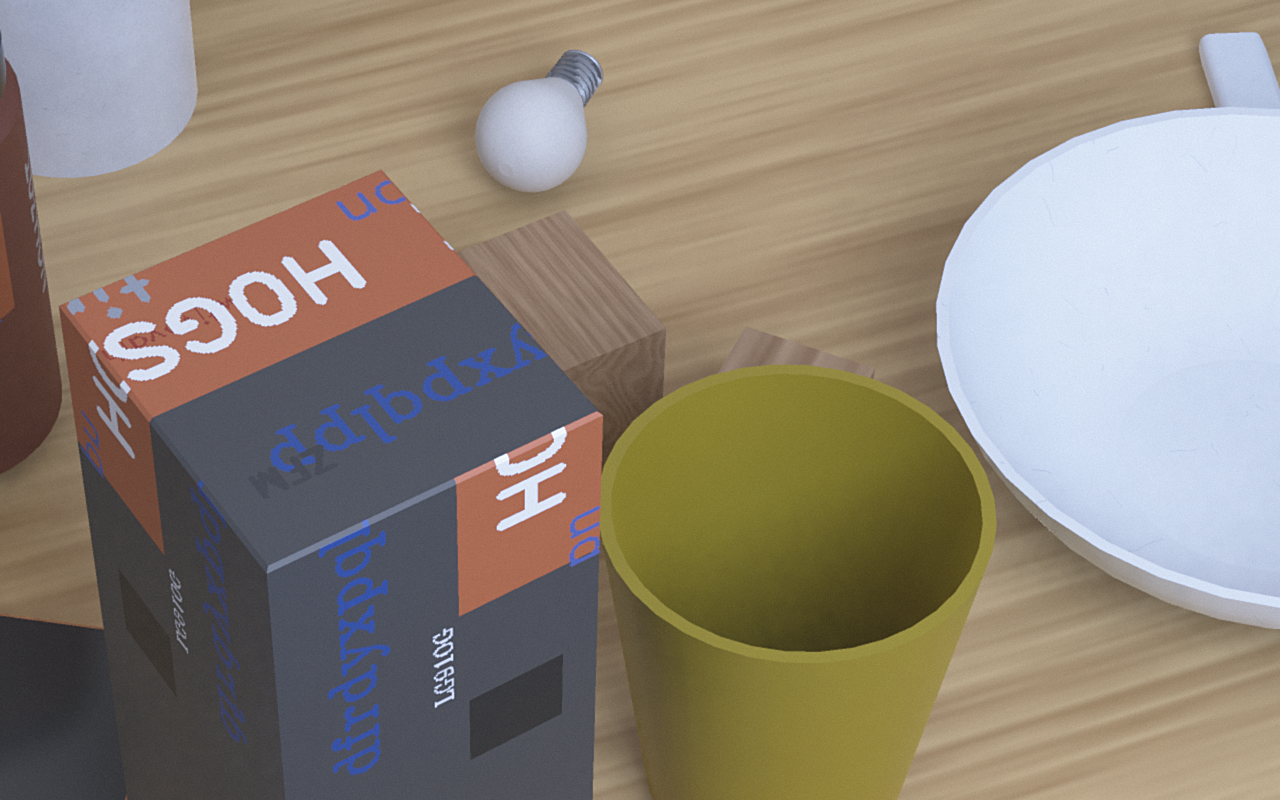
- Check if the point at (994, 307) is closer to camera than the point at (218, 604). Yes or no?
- no
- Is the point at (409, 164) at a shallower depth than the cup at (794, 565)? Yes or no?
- no
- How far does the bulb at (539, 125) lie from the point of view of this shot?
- ~91 cm
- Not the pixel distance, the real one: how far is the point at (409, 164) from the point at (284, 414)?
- ~34 cm
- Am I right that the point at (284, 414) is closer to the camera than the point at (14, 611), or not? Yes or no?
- yes
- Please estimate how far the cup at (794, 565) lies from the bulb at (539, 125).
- ~17 cm
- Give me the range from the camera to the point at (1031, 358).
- ~87 cm
